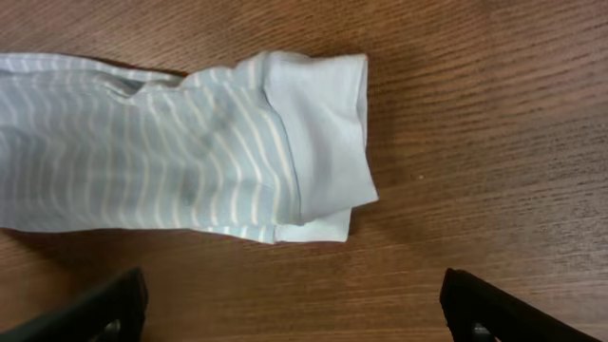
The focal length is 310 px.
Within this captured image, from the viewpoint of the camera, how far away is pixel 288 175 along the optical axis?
145 millimetres

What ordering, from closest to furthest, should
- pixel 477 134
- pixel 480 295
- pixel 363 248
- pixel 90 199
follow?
1. pixel 480 295
2. pixel 477 134
3. pixel 363 248
4. pixel 90 199

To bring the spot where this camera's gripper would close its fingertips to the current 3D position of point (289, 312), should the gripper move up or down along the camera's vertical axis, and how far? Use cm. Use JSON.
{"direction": "down", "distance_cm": 4.6}

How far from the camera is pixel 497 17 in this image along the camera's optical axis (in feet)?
0.385

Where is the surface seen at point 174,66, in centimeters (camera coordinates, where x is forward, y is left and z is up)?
(15.2, 6.3, 5.1)

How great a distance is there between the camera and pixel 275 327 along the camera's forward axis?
0.592 ft

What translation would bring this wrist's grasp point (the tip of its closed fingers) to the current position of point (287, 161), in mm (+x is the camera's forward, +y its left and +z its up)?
(49, 6, 39)

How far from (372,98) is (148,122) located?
0.116 m

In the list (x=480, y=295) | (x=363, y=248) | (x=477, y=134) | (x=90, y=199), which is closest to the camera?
(x=480, y=295)

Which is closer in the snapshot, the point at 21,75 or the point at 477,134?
the point at 477,134

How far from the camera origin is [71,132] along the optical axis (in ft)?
0.579

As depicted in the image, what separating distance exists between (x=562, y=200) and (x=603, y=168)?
19mm

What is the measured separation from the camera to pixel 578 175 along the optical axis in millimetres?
125

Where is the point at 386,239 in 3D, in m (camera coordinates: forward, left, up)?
(0.151, -0.042, -0.034)

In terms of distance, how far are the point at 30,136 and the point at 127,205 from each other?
0.242 ft

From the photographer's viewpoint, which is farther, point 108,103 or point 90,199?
point 90,199

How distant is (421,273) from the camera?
15.2cm

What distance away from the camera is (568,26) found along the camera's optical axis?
11.3 centimetres

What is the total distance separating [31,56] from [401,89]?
198mm

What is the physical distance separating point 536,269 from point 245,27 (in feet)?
0.565

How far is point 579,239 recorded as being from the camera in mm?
132

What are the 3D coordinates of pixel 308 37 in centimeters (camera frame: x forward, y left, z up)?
(13.4, -0.3, 5.8)

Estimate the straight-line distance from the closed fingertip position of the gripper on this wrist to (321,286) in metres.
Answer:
0.078

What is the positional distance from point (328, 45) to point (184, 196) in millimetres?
107

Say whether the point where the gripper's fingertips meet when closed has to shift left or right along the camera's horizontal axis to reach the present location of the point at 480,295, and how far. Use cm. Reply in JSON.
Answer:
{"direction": "right", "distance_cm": 4.5}

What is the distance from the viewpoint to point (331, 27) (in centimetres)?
13.1

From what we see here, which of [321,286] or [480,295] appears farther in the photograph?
[321,286]
